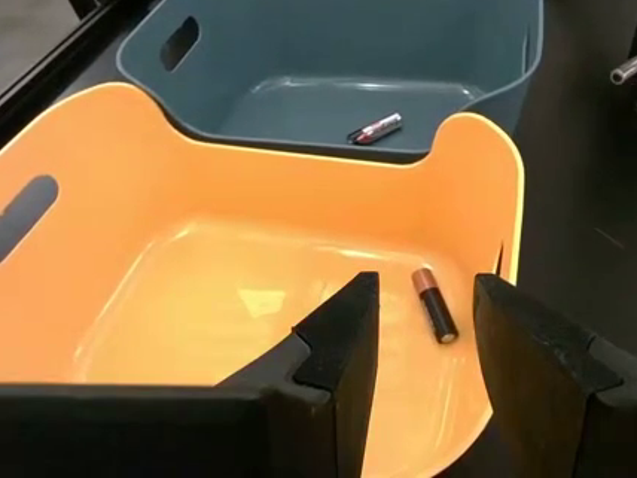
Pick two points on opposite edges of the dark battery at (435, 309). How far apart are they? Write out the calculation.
Physical size: about 5.1 cm
Edges: (419, 270), (449, 341)
Apparent size = sqrt((449 - 419)^2 + (341 - 270)^2) = 77 px
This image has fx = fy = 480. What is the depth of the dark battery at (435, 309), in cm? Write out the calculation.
Distance = focal length * physical size / apparent size = 480 * 5.1 / 77 = 31.8 cm
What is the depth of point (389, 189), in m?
0.31
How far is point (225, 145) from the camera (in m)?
0.32
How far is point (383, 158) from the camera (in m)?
0.30
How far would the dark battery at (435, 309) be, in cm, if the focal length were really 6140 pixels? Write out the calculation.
Distance = focal length * physical size / apparent size = 6140 * 5.1 / 77 = 406.7 cm
